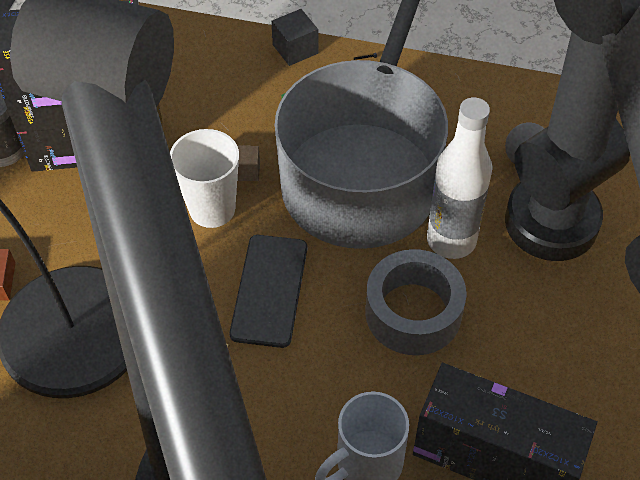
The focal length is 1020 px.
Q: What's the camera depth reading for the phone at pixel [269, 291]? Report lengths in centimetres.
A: 117.8
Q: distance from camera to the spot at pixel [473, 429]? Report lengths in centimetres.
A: 98.2
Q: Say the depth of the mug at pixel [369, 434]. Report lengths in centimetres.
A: 108.2
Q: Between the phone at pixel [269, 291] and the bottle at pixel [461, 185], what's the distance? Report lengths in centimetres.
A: 25.4
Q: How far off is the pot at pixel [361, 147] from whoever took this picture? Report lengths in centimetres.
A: 130.3
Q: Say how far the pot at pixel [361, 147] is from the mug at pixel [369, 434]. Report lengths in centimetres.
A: 39.2
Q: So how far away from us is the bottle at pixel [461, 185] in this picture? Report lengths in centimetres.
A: 109.7
